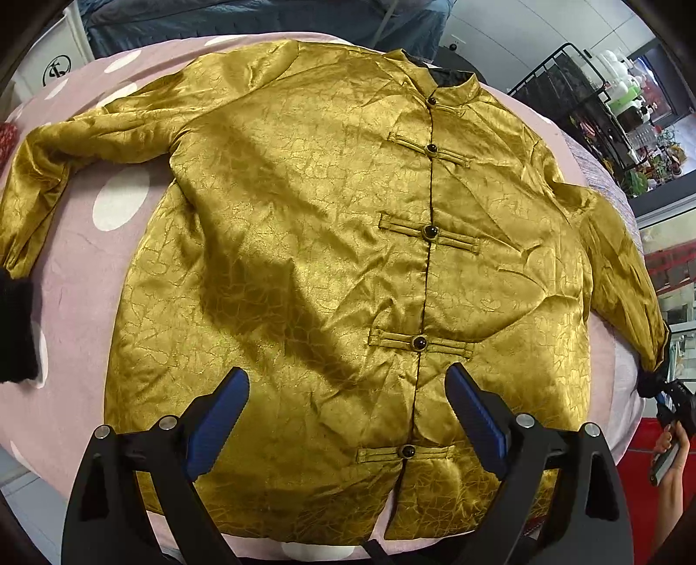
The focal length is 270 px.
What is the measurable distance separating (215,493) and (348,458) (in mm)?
106

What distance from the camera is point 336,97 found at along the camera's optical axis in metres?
0.21

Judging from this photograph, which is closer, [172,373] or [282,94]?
[172,373]

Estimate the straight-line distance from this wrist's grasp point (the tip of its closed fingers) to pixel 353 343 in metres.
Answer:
0.06

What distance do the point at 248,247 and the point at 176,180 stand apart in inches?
3.50

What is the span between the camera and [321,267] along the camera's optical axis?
185mm

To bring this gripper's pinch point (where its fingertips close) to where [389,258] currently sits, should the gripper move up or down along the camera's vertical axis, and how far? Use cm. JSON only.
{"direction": "up", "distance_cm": 6.0}

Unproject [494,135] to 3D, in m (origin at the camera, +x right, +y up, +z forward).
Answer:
(0.178, 0.190, 0.248)

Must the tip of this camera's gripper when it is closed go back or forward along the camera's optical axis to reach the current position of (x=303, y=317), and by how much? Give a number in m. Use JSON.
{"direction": "forward", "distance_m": 0.051}

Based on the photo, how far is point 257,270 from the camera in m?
0.17

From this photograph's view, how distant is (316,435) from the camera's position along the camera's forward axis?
0.17 meters

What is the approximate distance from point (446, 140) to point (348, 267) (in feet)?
0.57

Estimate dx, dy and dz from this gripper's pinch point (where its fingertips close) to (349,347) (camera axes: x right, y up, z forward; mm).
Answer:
(1, -4, 54)

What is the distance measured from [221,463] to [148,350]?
0.310ft

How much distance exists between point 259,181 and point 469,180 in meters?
0.19

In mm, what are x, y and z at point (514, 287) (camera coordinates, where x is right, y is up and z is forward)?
(145, 4, 201)

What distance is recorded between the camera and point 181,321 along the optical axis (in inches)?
6.39

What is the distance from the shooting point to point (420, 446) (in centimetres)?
17.7

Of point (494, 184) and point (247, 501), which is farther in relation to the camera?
point (494, 184)

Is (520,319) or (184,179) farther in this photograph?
(520,319)

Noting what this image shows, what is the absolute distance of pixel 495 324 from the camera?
195 millimetres

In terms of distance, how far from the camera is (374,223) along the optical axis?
200 mm

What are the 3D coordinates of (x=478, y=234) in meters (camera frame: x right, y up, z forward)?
(0.114, 0.051, 0.211)

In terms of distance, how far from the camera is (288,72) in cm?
20.7

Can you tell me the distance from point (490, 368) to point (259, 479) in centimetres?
19.7
